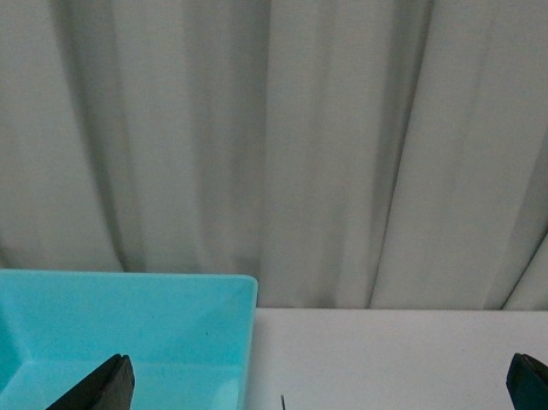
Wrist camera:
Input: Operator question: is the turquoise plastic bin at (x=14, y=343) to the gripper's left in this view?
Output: yes
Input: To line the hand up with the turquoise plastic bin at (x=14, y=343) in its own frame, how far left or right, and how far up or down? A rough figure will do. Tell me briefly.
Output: You'd move 25 centimeters left and 22 centimeters down.
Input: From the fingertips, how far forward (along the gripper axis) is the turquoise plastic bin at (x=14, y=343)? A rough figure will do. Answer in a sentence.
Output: The remaining forward travel before the fingers are even with the turquoise plastic bin at (x=14, y=343) is 27 centimeters.
